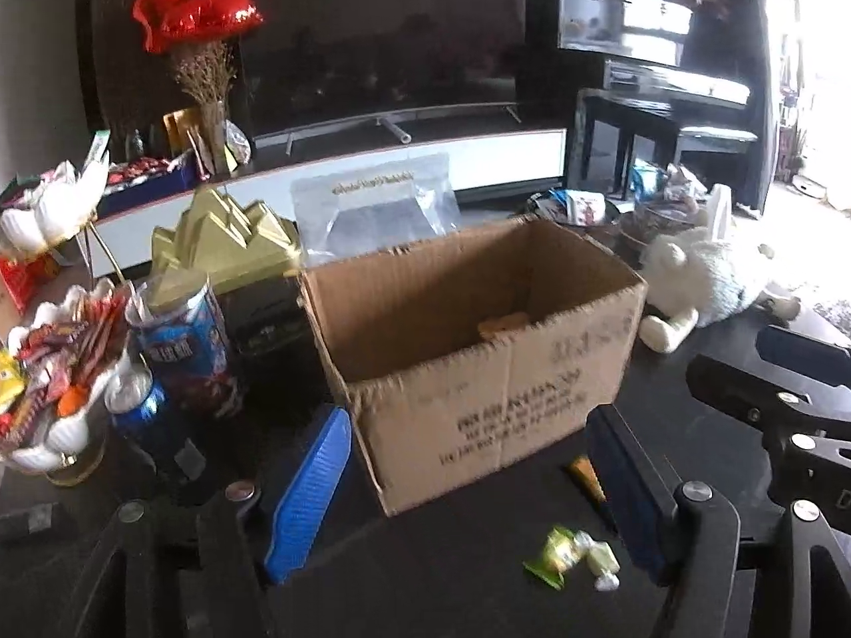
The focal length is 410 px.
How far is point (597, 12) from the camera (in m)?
1.409
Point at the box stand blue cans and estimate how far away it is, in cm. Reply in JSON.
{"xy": [185, 344], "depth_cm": 30.0}
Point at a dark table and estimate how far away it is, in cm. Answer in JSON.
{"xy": [440, 637], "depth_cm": 21.3}
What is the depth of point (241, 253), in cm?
41.2
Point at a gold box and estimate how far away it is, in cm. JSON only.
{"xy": [227, 245], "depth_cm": 40.2}
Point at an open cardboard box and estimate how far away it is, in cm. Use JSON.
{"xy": [472, 352], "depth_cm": 23.1}
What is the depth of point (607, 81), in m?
1.323
